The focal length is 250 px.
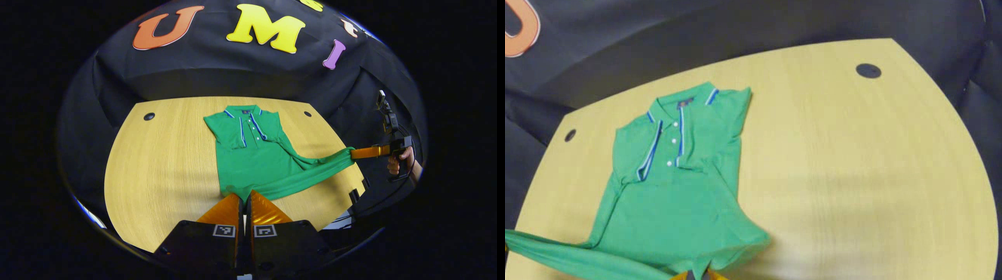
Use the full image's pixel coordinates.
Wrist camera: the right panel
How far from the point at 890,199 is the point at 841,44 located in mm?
439

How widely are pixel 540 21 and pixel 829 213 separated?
830mm

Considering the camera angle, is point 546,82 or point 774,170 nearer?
point 774,170

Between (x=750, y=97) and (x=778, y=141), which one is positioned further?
(x=750, y=97)

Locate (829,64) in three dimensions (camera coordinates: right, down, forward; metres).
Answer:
(0.179, -0.192, 0.504)

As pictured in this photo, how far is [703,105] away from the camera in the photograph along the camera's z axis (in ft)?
1.66

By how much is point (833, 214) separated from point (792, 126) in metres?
0.18

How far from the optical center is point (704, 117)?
477 mm

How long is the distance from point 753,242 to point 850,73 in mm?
413

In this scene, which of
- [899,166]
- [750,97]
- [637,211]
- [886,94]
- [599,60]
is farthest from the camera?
[599,60]

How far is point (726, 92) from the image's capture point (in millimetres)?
517

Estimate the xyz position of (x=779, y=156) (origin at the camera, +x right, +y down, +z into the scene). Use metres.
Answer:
(0.041, 0.028, 0.381)

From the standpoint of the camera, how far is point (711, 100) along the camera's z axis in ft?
1.67

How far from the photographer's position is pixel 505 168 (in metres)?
0.58

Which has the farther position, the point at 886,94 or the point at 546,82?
the point at 546,82

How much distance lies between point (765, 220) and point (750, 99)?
0.899 ft

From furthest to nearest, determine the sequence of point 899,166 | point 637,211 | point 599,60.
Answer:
point 599,60
point 637,211
point 899,166

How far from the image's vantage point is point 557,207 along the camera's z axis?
0.42 meters

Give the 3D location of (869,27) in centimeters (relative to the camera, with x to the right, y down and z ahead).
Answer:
(31.9, -32.8, 50.6)

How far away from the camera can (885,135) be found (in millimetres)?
356

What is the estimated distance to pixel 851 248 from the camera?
26.3 cm

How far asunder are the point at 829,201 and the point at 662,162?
30.4 centimetres

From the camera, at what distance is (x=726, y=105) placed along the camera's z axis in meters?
0.48
